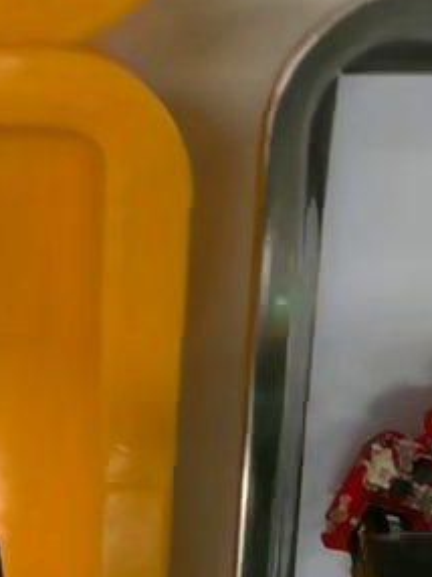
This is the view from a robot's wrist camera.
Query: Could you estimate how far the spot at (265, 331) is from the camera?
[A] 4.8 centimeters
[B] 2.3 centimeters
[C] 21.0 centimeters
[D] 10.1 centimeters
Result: C
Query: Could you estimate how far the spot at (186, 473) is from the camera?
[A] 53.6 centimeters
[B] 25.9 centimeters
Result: B
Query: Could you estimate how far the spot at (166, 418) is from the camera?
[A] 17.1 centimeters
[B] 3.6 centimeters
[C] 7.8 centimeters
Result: A
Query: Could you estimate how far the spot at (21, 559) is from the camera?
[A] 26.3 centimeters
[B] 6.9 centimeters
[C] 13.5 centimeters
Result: A
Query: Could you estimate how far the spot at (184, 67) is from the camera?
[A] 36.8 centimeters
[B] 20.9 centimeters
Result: B
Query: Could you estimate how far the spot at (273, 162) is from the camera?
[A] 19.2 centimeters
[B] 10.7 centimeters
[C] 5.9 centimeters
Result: A
